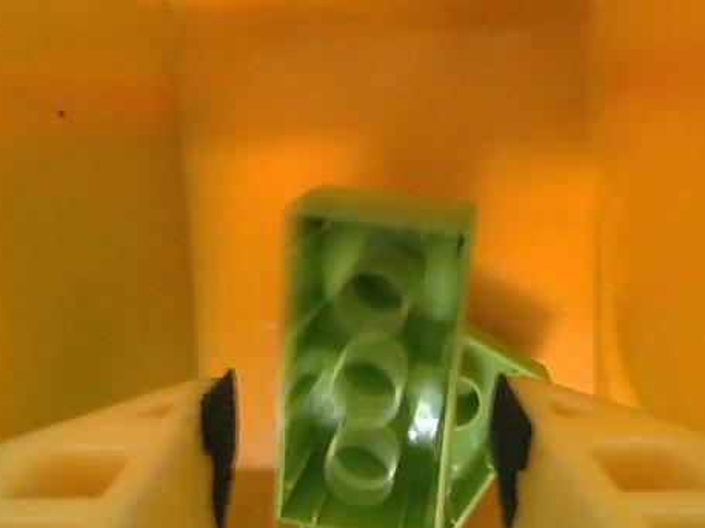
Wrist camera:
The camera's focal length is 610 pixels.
[request] Please estimate how far the orange bin seen at (37, 190) lies ahead of the gripper tips along its pointing axis. Give it in millimetres. Format: JSON
[reply] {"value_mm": 26}
[request] The orange bin seen at (37, 190), relative to the gripper: left side or right side? Format: JSON
[reply] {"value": "left"}
[request] In the tool frame, what's the up-or-down component of the offset to the orange bin seen at (37, 190) from the tool axis, in millimetres? Format: JSON Positive means up.
[reply] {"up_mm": 24}
